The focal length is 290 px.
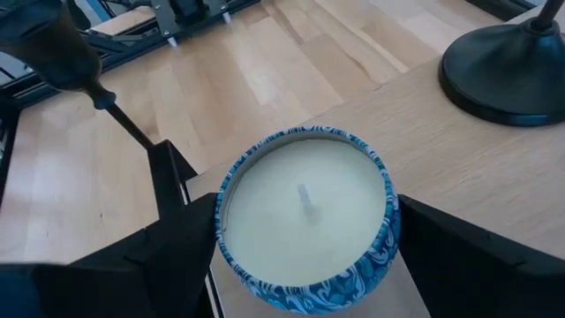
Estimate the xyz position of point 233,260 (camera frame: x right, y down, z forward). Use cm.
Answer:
(-1.5, 3.2, 8.9)

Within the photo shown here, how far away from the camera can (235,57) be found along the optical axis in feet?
1.487

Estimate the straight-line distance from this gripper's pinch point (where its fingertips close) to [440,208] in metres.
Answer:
0.059

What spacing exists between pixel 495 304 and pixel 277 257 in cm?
5.5

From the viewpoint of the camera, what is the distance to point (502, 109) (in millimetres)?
133

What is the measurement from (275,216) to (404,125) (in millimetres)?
89

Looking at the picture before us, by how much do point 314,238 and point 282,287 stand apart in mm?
18

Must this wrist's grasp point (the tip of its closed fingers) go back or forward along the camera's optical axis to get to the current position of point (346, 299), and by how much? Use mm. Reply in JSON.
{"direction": "back", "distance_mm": 32}

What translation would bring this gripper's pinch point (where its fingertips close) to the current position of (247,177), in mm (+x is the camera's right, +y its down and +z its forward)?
(-24, -10, 2)

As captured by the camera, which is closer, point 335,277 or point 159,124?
point 335,277

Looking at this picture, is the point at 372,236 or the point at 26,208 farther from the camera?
the point at 26,208

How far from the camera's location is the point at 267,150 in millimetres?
115

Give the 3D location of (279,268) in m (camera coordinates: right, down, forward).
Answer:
(-0.001, 0.034, 0.086)

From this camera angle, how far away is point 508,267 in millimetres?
58

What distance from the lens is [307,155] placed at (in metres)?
0.111

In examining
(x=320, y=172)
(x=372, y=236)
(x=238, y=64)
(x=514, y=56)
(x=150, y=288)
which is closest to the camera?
(x=150, y=288)

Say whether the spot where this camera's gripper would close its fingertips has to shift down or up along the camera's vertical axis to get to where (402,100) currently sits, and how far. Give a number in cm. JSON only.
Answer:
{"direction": "up", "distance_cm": 5.0}

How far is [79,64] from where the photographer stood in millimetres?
116

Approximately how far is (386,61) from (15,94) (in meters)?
0.617

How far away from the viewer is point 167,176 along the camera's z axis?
0.122 meters

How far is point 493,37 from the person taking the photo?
14.9cm

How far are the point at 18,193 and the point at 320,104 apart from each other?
0.428 meters

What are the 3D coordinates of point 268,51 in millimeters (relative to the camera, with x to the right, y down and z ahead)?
(-19, -163, 443)

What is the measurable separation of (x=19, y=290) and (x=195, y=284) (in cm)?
5.6

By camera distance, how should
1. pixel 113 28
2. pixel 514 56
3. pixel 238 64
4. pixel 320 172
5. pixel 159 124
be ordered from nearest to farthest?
pixel 320 172 → pixel 514 56 → pixel 159 124 → pixel 238 64 → pixel 113 28

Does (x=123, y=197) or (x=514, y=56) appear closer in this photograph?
(x=514, y=56)

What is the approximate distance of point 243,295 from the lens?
0.119 meters
